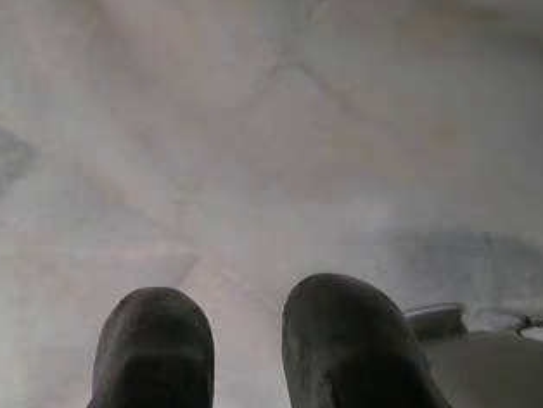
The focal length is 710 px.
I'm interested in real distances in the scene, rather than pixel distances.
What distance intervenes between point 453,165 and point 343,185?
3.80 inches

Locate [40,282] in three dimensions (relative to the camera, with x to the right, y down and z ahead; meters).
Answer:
(-0.219, 0.074, 0.657)

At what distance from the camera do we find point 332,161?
2.149 feet

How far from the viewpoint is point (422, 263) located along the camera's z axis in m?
0.647

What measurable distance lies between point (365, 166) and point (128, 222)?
0.220 m

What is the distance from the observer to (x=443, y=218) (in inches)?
25.56

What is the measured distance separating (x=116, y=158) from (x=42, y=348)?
193 millimetres

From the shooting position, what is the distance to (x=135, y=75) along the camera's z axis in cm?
66.6

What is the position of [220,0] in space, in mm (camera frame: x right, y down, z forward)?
(-48, -182, 669)

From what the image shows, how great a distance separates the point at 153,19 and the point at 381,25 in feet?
0.670

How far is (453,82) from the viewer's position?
65.7cm

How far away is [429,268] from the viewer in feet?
2.120

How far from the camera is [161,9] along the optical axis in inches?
26.37

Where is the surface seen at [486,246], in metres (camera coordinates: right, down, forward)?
(0.186, 0.038, 0.646)

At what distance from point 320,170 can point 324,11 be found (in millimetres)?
141

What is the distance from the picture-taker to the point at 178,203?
2.157 ft

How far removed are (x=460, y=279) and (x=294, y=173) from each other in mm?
173

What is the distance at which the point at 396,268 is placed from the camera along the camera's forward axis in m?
0.647
